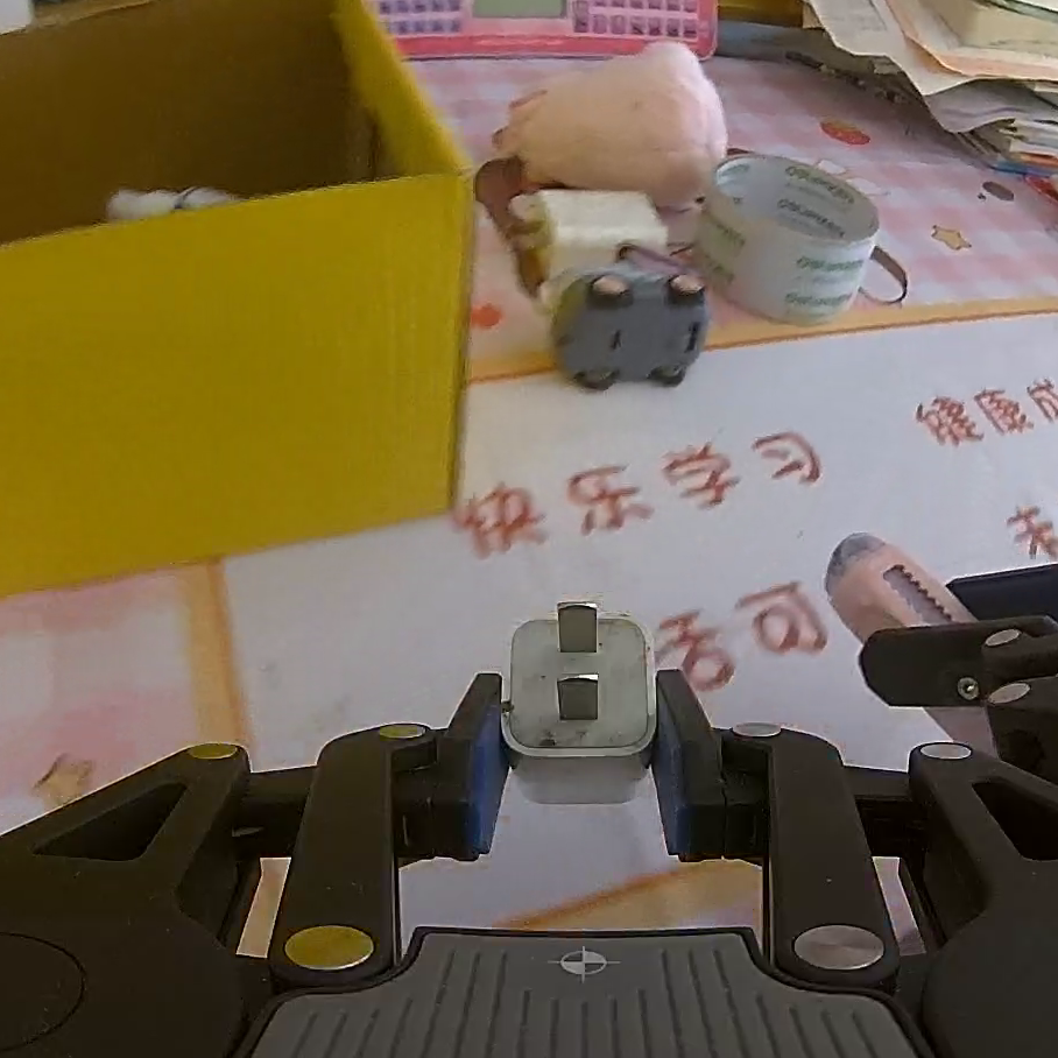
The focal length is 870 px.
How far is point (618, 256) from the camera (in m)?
0.339
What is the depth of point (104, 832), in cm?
7.5
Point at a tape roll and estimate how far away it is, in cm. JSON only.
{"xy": [789, 238], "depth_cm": 34.9}
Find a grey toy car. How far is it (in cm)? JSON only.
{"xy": [628, 326], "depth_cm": 31.1}
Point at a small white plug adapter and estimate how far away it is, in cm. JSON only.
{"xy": [578, 705], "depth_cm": 13.2}
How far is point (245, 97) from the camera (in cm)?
33.8
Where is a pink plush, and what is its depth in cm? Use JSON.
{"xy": [619, 121], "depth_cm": 38.6}
